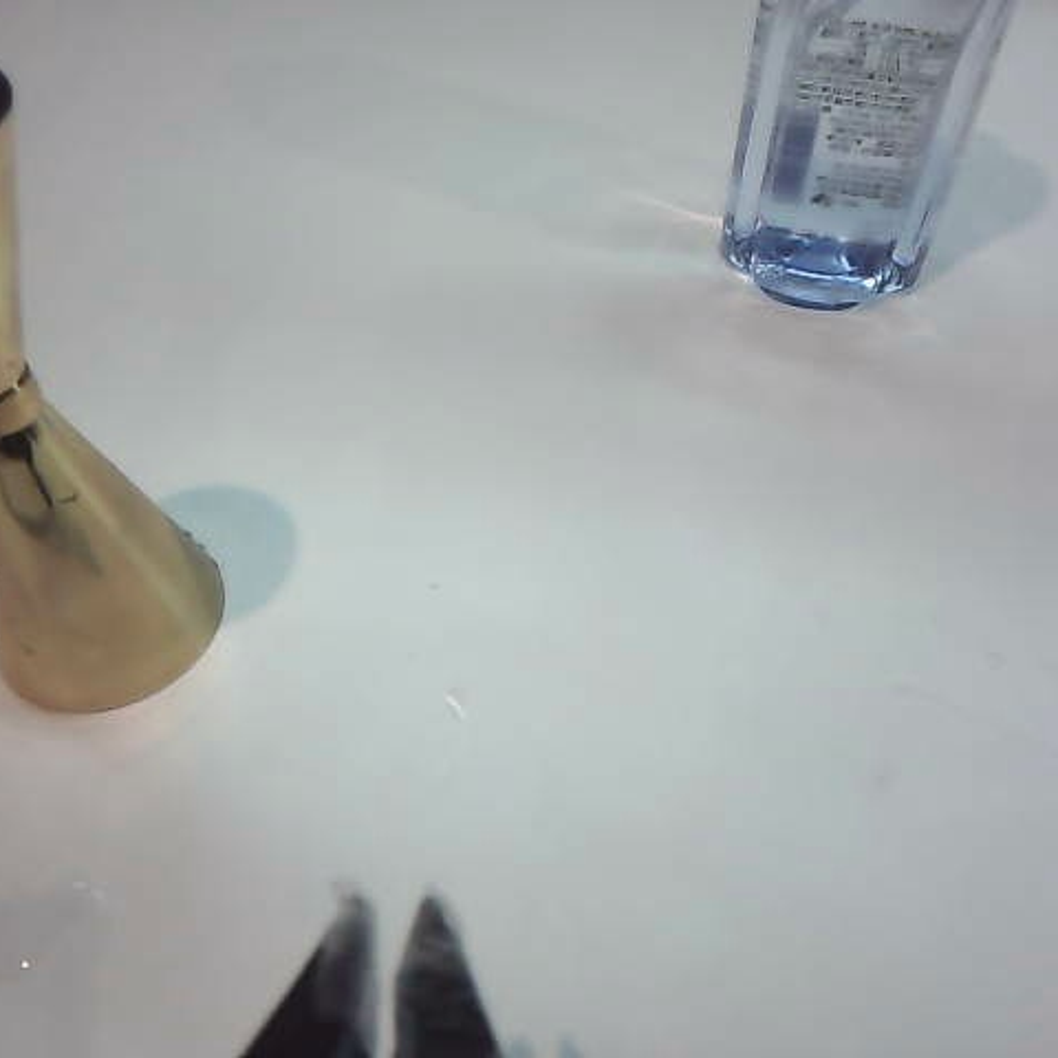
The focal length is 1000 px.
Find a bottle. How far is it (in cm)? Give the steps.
Location: (862, 87)
Opposite edges: (741, 126), (952, 160)
Span in the image = √((952 - 741)² + (160 - 126)²) = 214 px
Physical span ≈ 5.7 cm
Depth = focal length × physical span / span in the image = 1000 × 5.7 / 214 = 26.6 cm
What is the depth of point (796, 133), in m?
0.274
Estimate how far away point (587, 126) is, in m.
0.376
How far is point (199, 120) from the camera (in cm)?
38.5
